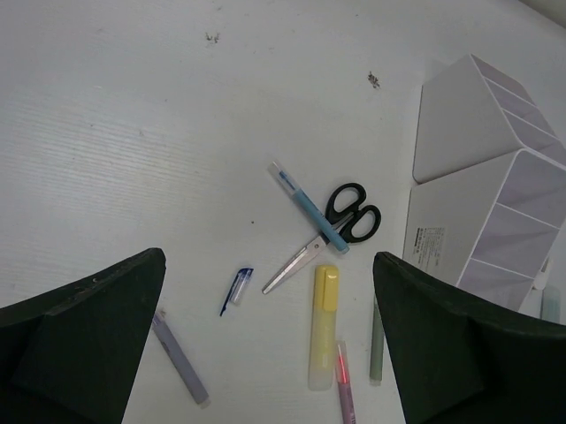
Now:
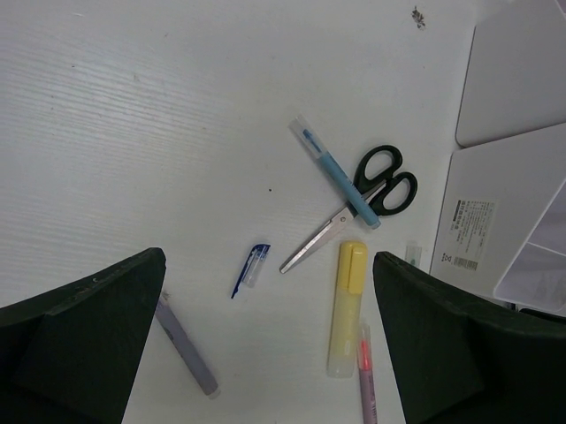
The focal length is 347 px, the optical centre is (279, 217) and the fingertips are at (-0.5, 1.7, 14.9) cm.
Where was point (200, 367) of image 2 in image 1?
[192, 378]
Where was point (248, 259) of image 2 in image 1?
[234, 281]
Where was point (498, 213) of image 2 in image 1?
[447, 236]
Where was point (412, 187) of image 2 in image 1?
[377, 218]
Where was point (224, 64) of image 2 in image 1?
[212, 121]
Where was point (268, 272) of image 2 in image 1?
[252, 292]
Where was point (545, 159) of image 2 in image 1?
[479, 188]
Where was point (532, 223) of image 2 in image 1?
[473, 242]
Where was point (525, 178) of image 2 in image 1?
[466, 205]
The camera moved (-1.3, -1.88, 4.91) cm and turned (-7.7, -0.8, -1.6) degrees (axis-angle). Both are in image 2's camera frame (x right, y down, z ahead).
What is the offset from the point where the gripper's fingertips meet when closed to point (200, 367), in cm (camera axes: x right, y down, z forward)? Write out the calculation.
Same point in image 1: (192, 378)
Lens distortion: small
Without the rotation = (192, 378) rotated by (7.7, 0.8, 1.6) degrees = (198, 322)
Shift in y = 322 - 367 = -45 px
Pixels from centre = 322 - 217 = 105 px
Depth = (focal length × move down - pixels from centre × move ahead) / shift = (347 × (-1.88) - 105 × 4.91) / (-45) = (-652.36 - 515.55) / (-45) = -1167.91 / (-45) = 26.0 cm
Right of the camera = (x - centre x) × depth / focal length = (200 - 279) × 26.0 / 347 = -5.9 cm
Down from the camera = (y - centre y) × depth / focal length = (367 - 217) × 26.0 / 347 = 11.2 cm
Offset = (right, down, depth) - fingertips = (-5.9, 11.2, 26.0) - (-0.5, 1.7, 14.9) = (-5.4, 9.5, 11.1) cm
Is that point where the fingertips would close? no
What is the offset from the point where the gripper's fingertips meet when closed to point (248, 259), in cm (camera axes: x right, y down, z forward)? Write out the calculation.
Same point in image 1: (234, 281)
Lens distortion: small
Without the rotation = (234, 281) rotated by (7.7, 0.8, 1.6) degrees = (238, 232)
Shift in y = 232 - 259 = -27 px
Pixels from centre = 232 - 217 = 15 px
Depth = (focal length × move down - pixels from centre × move ahead) / shift = (347 × (-1.88) - 15 × 4.91) / (-27) = (-652.36 - 73.65) / (-27) = -726.01 / (-27) = 26.9 cm
Right of the camera = (x - centre x) × depth / focal length = (248 - 279) × 26.9 / 347 = -2.4 cm
Down from the camera = (y - centre y) × depth / focal length = (259 - 217) × 26.9 / 347 = 3.3 cm
Offset = (right, down, depth) - fingertips = (-2.4, 3.3, 26.9) - (-0.5, 1.7, 14.9) = (-1.9, 1.6, 12.0) cm
Is that point where the fingertips would close? no
